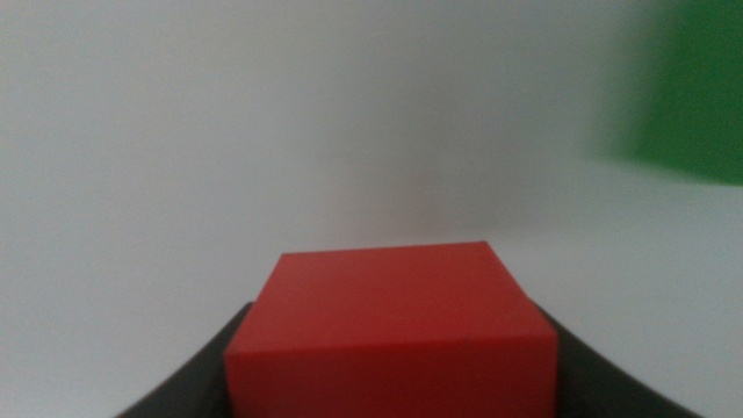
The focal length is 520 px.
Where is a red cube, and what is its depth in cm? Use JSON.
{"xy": [389, 325], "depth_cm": 9.5}
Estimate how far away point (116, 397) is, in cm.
18.5
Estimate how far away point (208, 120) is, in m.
0.165
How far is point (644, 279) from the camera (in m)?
0.179
